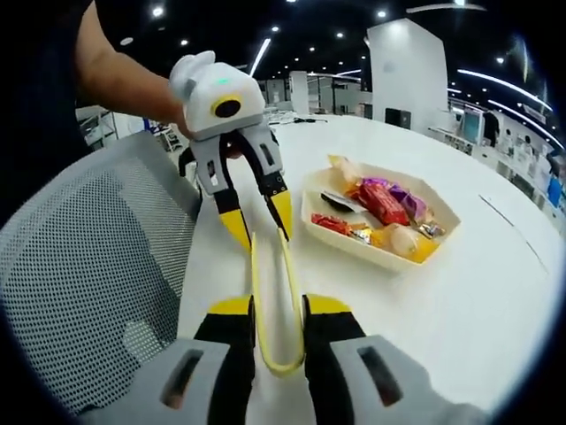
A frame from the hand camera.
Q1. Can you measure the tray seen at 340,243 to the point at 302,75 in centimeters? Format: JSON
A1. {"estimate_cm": 641.3}

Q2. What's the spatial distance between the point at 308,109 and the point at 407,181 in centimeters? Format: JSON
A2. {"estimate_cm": 613.9}

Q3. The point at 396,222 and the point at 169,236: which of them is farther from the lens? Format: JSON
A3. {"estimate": "point at 169,236"}

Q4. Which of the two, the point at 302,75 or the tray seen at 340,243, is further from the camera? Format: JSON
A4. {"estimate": "point at 302,75"}

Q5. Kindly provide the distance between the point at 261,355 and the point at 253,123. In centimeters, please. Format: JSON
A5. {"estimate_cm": 20.8}

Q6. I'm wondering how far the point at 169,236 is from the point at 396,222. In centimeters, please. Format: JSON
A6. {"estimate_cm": 25.5}

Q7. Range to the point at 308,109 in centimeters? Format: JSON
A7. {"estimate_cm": 532.5}

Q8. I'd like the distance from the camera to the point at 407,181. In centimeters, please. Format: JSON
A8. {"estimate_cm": 24.5}

